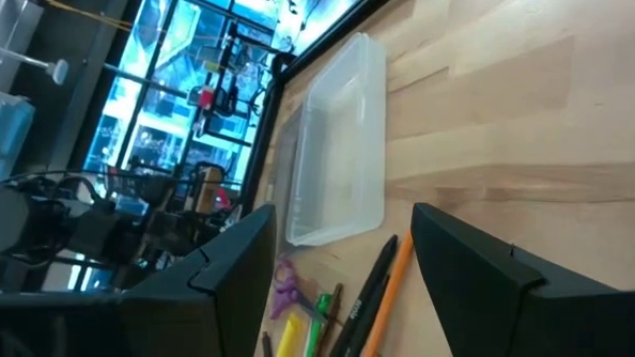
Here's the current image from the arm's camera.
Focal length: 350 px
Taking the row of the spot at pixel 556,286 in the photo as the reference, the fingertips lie above it.
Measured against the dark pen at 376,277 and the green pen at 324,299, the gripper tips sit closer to the dark pen.
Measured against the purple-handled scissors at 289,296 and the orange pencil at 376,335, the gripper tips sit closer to the orange pencil.
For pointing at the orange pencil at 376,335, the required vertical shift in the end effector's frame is down.
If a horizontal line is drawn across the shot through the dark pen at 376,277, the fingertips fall above it.
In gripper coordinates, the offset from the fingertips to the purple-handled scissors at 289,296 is 0.048 m to the left, 0.247 m down and 0.247 m forward.
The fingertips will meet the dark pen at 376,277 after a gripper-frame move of 0.035 m to the right, 0.128 m down and 0.134 m forward.
